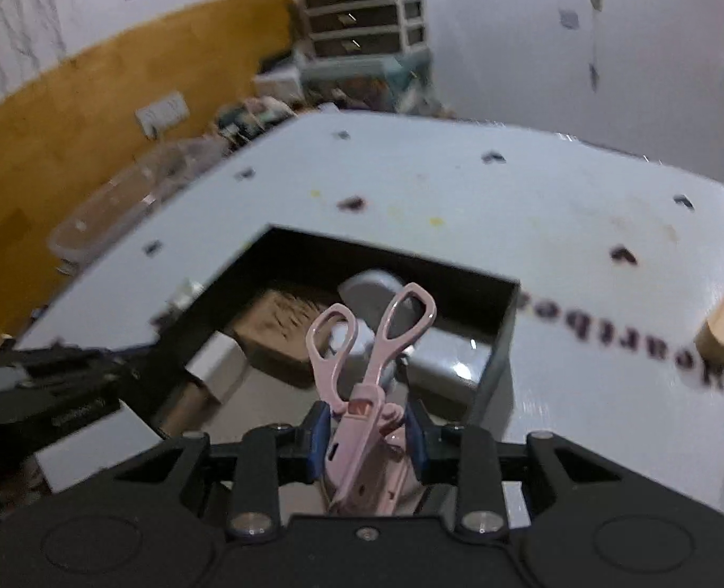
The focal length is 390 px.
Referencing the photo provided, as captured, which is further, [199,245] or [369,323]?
[199,245]

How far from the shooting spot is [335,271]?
11.31 inches

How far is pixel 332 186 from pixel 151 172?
1.939 feet

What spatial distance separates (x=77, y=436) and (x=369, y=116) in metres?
0.631

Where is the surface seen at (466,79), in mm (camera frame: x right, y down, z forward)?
(342, -717, 1141)

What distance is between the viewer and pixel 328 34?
41.43 inches

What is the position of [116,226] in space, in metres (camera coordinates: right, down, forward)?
(-0.396, -0.113, 0.544)

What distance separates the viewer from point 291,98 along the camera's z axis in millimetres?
1175

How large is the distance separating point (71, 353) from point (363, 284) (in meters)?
0.198

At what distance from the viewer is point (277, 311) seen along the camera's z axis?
0.976 feet

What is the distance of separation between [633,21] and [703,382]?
1084mm

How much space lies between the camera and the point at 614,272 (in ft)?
0.964

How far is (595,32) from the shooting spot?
794 millimetres

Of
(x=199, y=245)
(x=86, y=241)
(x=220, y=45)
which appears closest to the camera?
(x=199, y=245)

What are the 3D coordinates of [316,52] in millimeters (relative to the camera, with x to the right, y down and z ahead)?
(-152, -797, 1123)

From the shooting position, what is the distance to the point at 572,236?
33.5 cm

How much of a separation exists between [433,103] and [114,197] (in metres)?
1.022

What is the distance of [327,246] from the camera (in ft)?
0.911

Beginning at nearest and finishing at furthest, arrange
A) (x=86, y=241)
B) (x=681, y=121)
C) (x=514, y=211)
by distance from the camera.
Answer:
(x=514, y=211), (x=86, y=241), (x=681, y=121)

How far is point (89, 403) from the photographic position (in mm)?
157

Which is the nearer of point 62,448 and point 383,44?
point 62,448

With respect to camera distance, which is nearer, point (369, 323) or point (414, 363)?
point (414, 363)

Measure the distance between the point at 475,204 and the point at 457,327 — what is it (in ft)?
0.642
